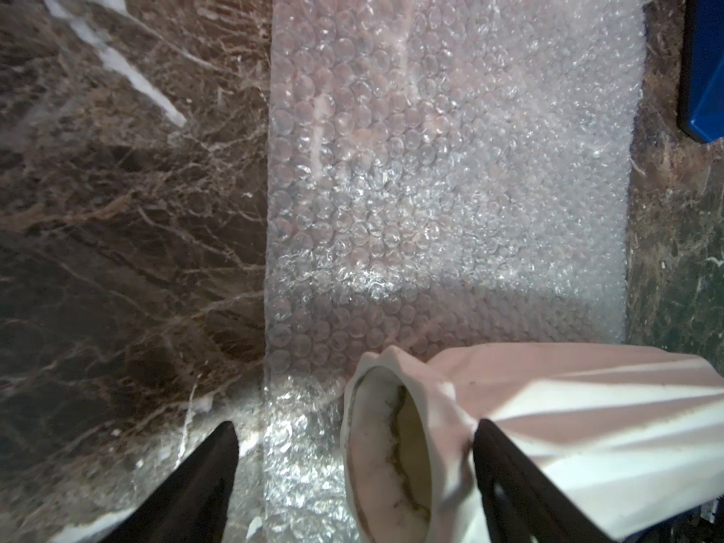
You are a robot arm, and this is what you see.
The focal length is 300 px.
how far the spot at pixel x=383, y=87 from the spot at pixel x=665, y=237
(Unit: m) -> 0.341 metres
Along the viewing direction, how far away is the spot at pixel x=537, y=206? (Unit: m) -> 0.206 metres
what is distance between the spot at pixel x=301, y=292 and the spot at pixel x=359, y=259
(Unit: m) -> 0.032 metres
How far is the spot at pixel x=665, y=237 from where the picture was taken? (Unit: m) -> 0.313 metres
